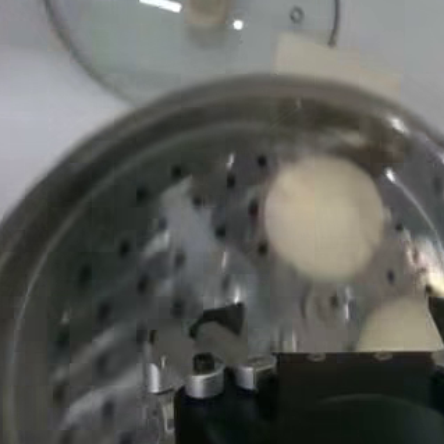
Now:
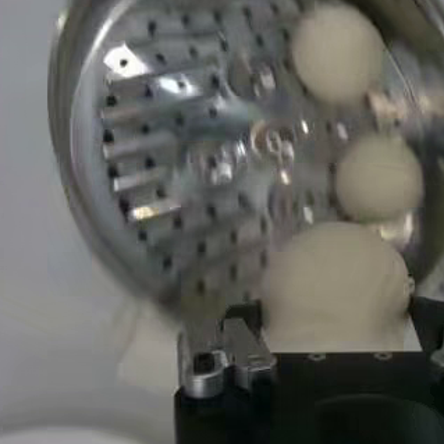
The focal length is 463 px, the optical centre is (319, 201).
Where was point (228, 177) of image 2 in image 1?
hidden
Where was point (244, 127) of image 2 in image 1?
hidden
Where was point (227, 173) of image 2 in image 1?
hidden
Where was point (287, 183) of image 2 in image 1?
hidden
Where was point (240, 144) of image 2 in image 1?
hidden
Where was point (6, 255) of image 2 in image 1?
out of view
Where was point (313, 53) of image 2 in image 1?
[289, 243]
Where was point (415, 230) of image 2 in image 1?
out of view
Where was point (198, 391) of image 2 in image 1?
on the gripper
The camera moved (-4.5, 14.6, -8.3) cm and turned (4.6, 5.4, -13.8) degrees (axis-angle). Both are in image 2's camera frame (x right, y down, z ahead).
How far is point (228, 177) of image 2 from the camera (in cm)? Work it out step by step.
Same point in image 1: hidden, so can't triangulate
Depth by eye ≈ 33.4 cm
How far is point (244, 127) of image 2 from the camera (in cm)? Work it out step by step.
Same point in image 1: hidden, so can't triangulate
Depth by eye ≈ 34.2 cm
